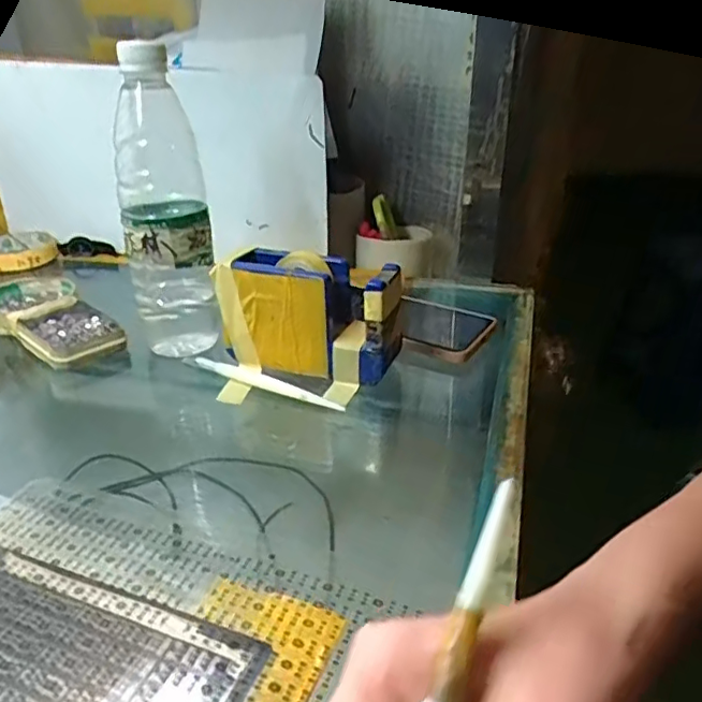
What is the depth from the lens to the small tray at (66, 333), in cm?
52.4
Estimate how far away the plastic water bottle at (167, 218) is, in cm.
46.9
